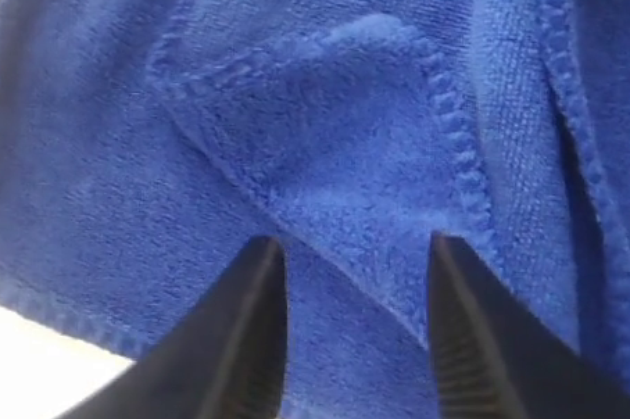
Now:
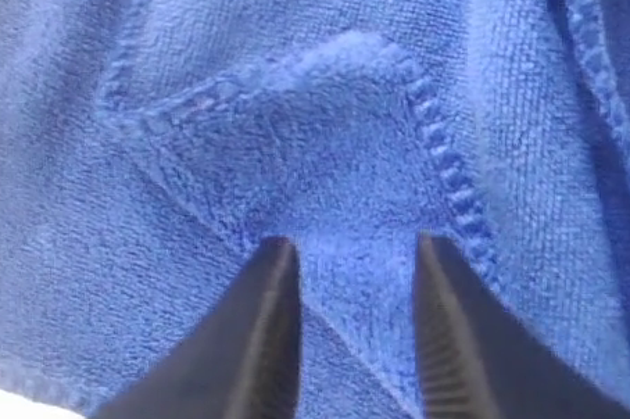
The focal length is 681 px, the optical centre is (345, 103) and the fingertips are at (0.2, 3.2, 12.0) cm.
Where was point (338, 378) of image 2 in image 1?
[338, 331]
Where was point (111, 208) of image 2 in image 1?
[148, 166]
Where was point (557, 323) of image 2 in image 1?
[537, 280]
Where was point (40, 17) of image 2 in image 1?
out of view
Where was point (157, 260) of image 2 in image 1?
[185, 214]
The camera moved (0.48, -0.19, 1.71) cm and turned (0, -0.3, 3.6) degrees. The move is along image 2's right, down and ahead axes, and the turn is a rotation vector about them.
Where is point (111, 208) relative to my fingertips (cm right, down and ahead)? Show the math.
Match in image 1: (148, 166)
Lens distortion: small
With the camera's turn undone = (148, 166) rotated by (0, 0.3, -3.6) degrees = (156, 178)
Parallax in x = 156 − 111 = 45 px
Pixels from centre = 156 − 345 = -189 px
Depth = (focal length × move right − pixels from centre × move ahead) / parallax = (681 × 0.48 − (-189) × 1.71) / 45 = (326.88 − (-323.19)) / 45 = 650.07 / 45 = 14.4 cm
Right of the camera = (x − centre x) × depth / focal length = (111 − 345) × 14.4 / 681 = -4.9 cm
Down from the camera = (y − centre y) × depth / focal length = (208 − 103) × 14.4 / 681 = 2.2 cm
Offset = (right, down, depth) − fingertips = (-4.9, 2.2, 14.4) − (0.2, 3.2, 12.0) = (-5.1, -1.0, 2.4) cm
Would the fingertips close on that exact spot? no
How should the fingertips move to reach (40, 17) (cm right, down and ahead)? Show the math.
Match in image 1: out of view, so can't triangulate
Estimated depth ≈ 13.5 cm
Right of the camera = (x − centre x) × depth / focal length = (40 − 345) × 13.5 / 681 = -6.0 cm
Down from the camera = (y − centre y) × depth / focal length = (17 − 103) × 13.5 / 681 = -1.7 cm
Offset = (right, down, depth) − fingertips = (-6.0, -1.7, 13.5) − (0.2, 3.2, 12.0) = (-6.2, -4.9, 1.5) cm
Would the fingertips close on that exact spot? no
